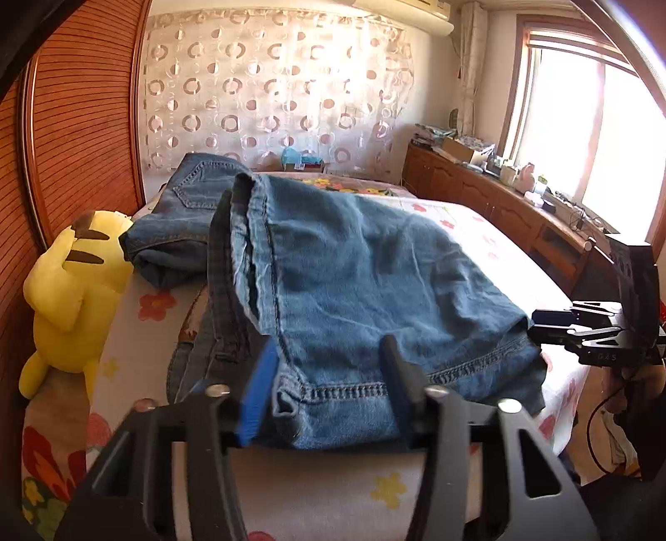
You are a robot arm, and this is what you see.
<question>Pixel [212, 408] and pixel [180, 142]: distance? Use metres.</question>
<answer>around 2.22 m</answer>
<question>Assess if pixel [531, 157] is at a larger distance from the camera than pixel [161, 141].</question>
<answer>no</answer>
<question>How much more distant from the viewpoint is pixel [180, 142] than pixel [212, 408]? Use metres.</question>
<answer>around 1.54 m</answer>
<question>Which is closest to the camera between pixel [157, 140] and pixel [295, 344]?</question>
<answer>pixel [295, 344]</answer>
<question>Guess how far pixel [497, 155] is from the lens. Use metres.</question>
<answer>around 1.50 m</answer>
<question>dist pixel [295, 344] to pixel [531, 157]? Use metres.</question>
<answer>around 2.11 m</answer>
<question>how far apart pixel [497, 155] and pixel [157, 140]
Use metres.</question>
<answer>around 2.69 m</answer>
